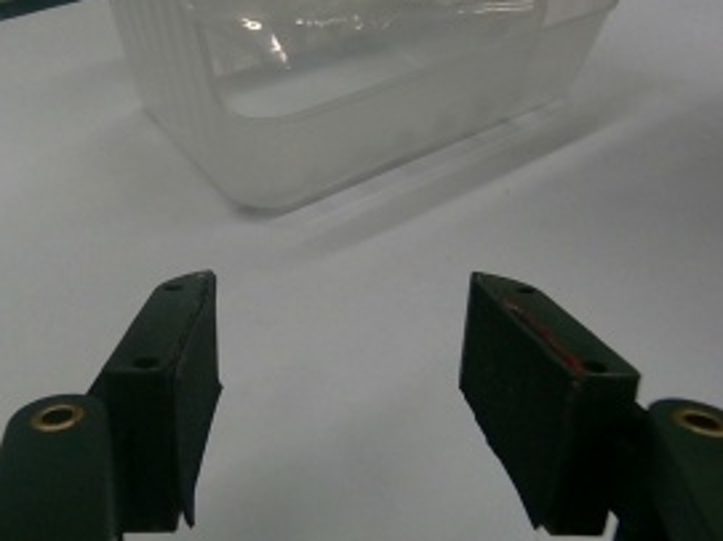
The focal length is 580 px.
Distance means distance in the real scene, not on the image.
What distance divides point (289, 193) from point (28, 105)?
17.0 cm

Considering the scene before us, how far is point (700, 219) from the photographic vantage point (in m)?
0.273

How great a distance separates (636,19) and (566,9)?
125 mm

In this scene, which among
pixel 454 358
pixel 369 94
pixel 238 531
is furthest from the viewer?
pixel 369 94

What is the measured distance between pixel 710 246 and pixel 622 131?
85mm

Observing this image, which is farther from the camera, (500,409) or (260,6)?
(260,6)

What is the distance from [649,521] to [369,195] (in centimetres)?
20.7

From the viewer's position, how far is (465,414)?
0.192m

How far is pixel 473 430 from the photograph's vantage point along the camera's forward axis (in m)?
0.188

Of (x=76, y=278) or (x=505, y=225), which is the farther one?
(x=505, y=225)

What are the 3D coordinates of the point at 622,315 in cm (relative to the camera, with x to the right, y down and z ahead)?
(9.6, 1.7, 22.9)

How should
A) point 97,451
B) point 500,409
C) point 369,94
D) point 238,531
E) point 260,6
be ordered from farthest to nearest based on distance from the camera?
point 260,6 > point 369,94 > point 238,531 > point 500,409 > point 97,451

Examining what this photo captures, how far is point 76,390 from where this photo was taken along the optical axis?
0.182 m

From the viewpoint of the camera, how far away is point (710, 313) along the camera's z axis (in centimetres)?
23.4

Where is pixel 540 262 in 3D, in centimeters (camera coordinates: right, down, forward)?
(7.1, -0.3, 24.5)

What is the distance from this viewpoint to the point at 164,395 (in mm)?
70

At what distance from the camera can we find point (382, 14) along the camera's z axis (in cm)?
35.6

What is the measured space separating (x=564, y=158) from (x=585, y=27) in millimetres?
62

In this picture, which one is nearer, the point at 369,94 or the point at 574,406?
the point at 574,406

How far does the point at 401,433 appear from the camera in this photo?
185 millimetres

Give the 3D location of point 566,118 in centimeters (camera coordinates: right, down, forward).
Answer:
(10.6, -8.0, 32.3)

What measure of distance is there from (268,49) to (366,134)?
0.132 meters

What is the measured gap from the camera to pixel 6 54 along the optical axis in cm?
33.0
